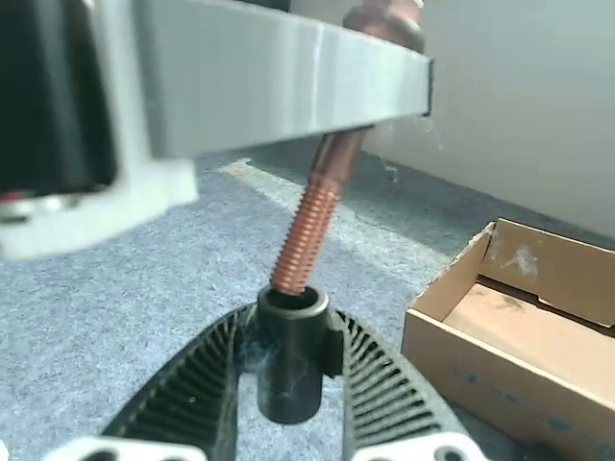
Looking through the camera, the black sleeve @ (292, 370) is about 11.0 cm away.
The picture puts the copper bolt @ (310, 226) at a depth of 10.9 cm.
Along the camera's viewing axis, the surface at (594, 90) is 41.3 cm out.
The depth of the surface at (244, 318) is 11.5 cm.
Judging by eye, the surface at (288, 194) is 53.4 cm from the camera.
